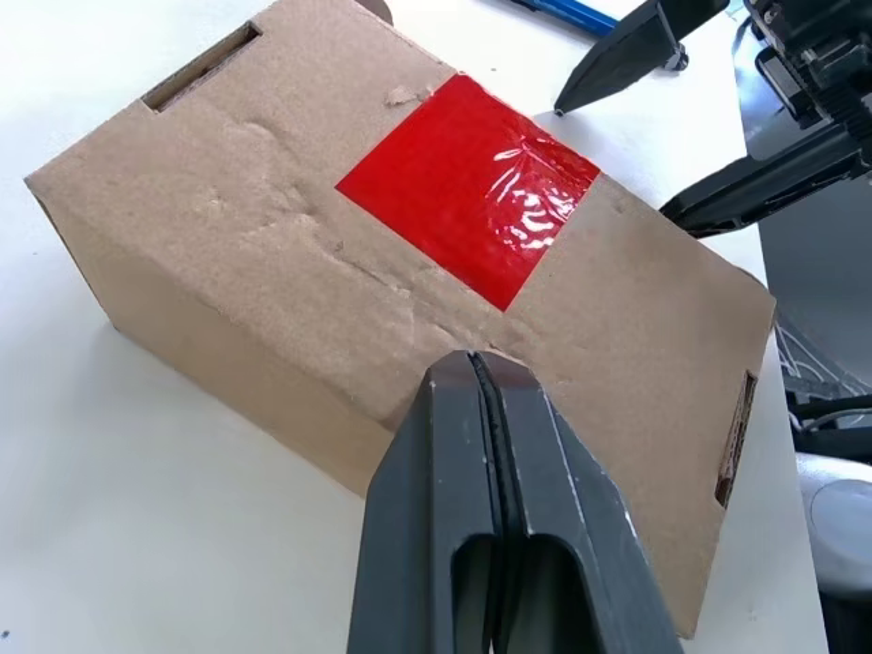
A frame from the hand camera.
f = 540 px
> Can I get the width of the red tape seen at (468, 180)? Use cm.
About 4.7 cm.
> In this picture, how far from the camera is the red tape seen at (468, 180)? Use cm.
About 13.0 cm.
